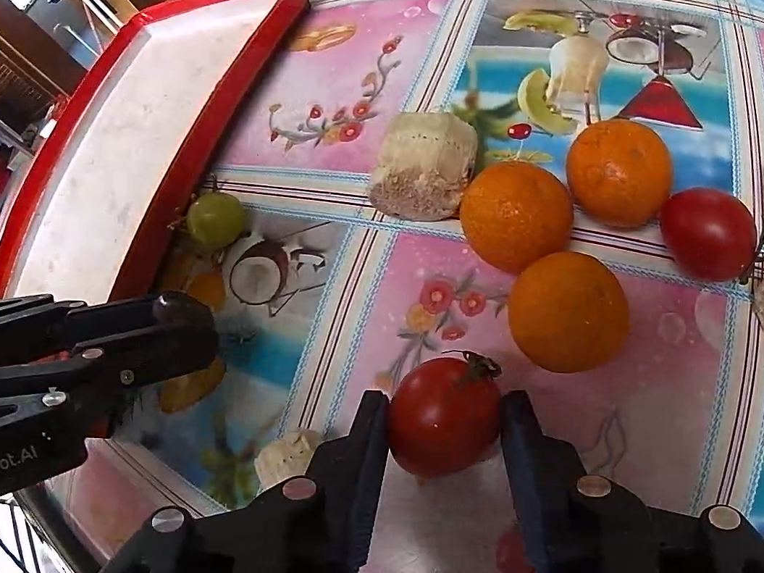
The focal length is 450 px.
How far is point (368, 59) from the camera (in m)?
0.211
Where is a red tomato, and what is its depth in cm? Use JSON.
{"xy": [445, 427], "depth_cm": 10.3}
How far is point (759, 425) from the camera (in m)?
0.112
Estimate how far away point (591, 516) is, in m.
0.070
